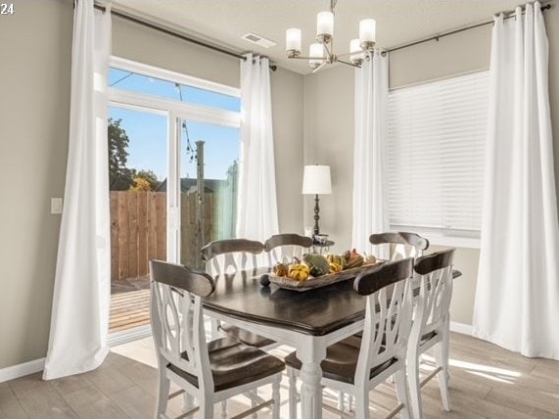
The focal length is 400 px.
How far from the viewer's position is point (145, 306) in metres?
3.99

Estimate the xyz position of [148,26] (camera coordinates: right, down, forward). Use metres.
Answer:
(-1.11, -1.54, 3.42)

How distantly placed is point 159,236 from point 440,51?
316cm

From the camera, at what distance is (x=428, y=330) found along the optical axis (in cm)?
223

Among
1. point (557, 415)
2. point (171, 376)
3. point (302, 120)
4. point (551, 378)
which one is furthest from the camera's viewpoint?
point (302, 120)

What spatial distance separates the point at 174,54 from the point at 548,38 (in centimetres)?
309

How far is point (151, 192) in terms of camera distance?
374 cm

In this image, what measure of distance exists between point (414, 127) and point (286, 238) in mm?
1903

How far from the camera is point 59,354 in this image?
2.84m

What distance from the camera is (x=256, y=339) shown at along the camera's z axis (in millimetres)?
2277

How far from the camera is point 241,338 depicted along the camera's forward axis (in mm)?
2287

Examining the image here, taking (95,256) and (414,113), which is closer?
(95,256)

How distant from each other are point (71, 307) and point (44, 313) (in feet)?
0.74

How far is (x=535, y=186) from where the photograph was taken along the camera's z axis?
3121 mm

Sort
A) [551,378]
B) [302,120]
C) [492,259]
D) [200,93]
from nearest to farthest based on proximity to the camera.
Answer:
[551,378]
[492,259]
[200,93]
[302,120]

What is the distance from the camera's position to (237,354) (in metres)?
1.98

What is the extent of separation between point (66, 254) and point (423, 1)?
10.7ft

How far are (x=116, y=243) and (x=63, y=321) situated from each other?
0.93 m

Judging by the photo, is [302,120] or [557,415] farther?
[302,120]

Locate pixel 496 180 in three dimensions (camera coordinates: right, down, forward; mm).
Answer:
(1804, -240, 3342)

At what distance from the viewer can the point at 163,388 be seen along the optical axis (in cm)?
187

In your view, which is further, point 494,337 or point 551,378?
point 494,337

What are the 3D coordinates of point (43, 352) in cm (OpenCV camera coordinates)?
(-171, 104, 296)
